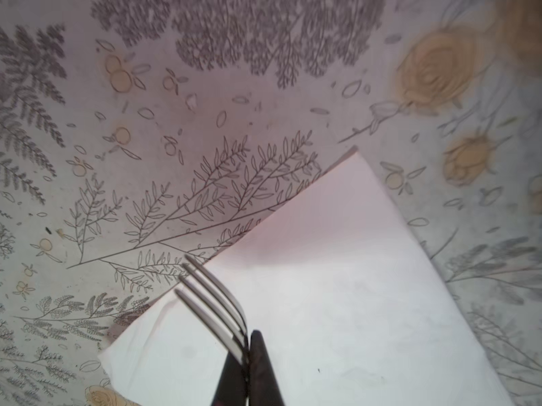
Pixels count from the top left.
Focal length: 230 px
Prompt: Say the depth of the fork at <208, 321>.
[A] 13 centimeters
[B] 27 centimeters
[C] 7 centimeters
[D] 3 centimeters
Response: [A] 13 centimeters

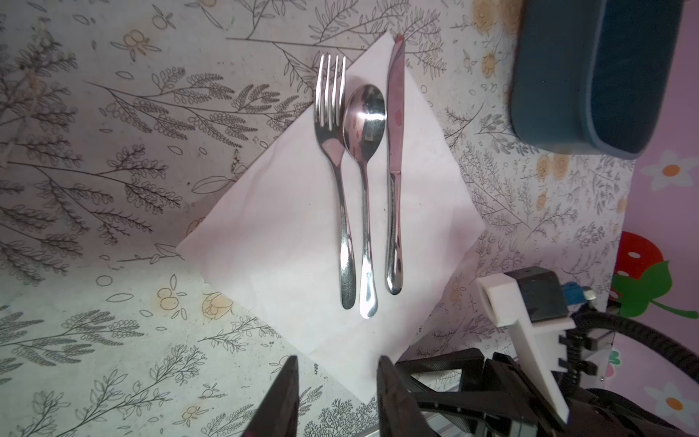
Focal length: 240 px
Prompt: Say the depth of the knife at <394, 152>.
[A] 27 centimeters
[B] 14 centimeters
[C] 19 centimeters
Response: [C] 19 centimeters

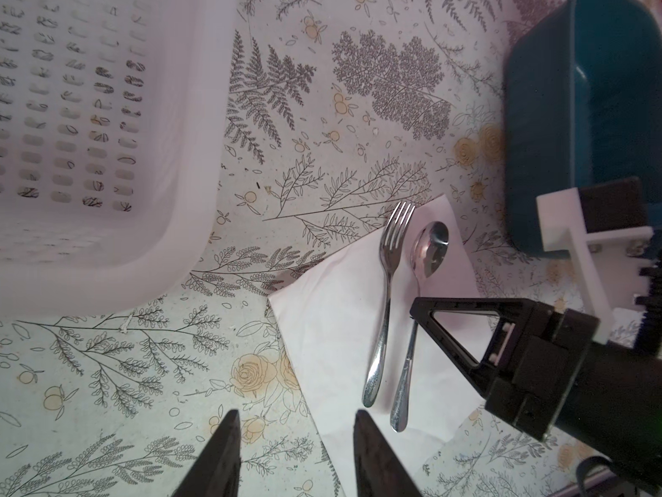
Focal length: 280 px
Prompt: Say the depth of the white perforated basket at <36, 128>.
[A] 10 centimeters
[B] 7 centimeters
[C] 15 centimeters
[D] 5 centimeters
Response: [C] 15 centimeters

